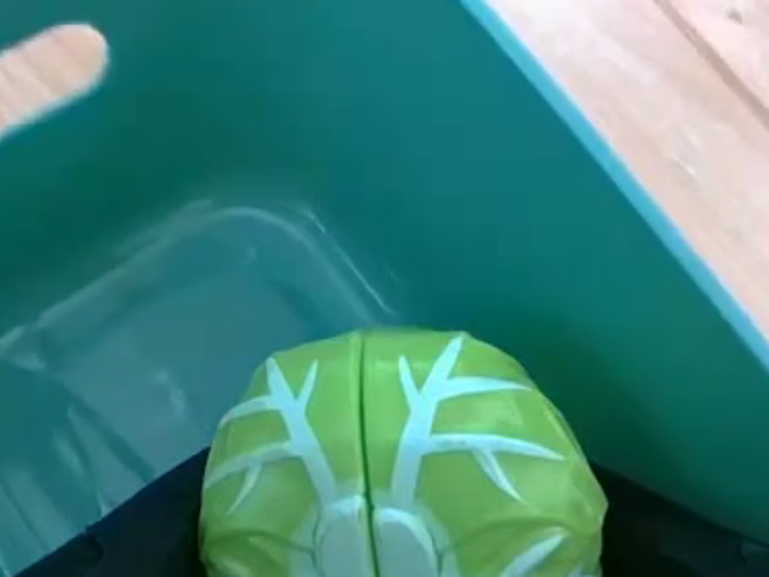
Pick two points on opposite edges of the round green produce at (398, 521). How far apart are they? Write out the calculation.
Actual size ≈ 4.7 cm
Edges: (201, 521), (600, 521)
Apparent size = 600 - 201 = 399 px
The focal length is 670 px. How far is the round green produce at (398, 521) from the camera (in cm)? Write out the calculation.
Depth = focal length · actual size / apparent size = 670 · 4.7 / 399 = 7.9 cm
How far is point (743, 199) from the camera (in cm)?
14.9
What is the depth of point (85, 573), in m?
0.066
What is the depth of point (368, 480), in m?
0.076
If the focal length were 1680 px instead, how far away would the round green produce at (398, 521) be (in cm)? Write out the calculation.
Depth = focal length · actual size / apparent size = 1680 · 4.7 / 399 = 19.8 cm
